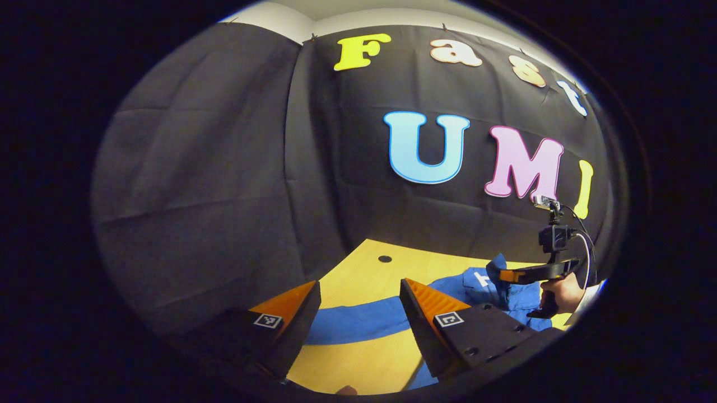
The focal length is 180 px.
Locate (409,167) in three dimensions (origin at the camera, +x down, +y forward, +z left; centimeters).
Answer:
(-17.1, 65.4, -19.8)

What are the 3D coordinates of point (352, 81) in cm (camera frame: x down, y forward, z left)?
(-62.8, 61.0, 2.5)

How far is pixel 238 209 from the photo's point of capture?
0.598 m

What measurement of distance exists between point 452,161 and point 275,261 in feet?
2.997

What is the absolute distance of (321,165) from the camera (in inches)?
31.43

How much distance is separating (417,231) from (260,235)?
2.236 ft

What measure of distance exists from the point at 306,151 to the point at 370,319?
762 millimetres

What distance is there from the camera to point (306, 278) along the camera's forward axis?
2.994ft

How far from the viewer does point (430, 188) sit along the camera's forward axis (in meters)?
0.654

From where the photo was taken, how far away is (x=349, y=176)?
77.9cm

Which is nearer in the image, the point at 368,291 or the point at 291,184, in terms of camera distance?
the point at 368,291

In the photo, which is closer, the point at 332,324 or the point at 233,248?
the point at 332,324

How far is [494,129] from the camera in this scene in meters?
0.469

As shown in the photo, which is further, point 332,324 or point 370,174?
point 370,174

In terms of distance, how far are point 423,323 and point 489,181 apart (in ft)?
2.260

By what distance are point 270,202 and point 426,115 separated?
2.487ft

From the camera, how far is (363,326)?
320mm

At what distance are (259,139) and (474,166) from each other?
870 mm

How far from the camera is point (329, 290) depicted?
18.38 inches

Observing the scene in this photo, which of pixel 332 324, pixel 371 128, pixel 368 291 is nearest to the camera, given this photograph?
pixel 332 324

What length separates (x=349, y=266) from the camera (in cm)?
61.1

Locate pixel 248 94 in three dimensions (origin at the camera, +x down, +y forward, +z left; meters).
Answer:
(-0.544, 0.509, 0.469)

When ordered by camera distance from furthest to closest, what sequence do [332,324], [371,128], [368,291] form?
[371,128] → [368,291] → [332,324]
